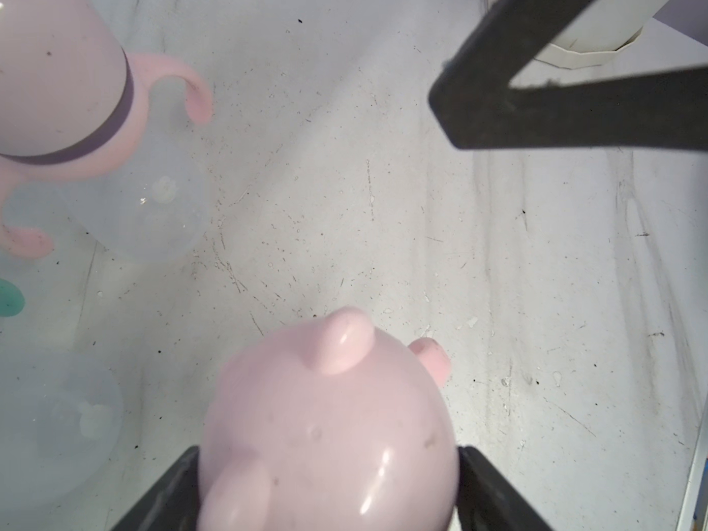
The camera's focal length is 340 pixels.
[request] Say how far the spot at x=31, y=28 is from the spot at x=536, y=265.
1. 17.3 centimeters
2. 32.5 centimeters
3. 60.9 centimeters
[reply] 2. 32.5 centimeters
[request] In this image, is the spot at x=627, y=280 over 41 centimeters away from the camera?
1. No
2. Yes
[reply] 1. No
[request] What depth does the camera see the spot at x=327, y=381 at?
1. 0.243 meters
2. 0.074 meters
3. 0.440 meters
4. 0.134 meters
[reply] 2. 0.074 meters
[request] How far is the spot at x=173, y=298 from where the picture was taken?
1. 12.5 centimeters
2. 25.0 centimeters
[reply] 2. 25.0 centimeters
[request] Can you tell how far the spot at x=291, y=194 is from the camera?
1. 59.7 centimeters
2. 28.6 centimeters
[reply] 2. 28.6 centimeters
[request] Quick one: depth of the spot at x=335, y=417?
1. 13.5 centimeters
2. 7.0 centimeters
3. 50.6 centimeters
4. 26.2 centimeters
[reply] 2. 7.0 centimeters
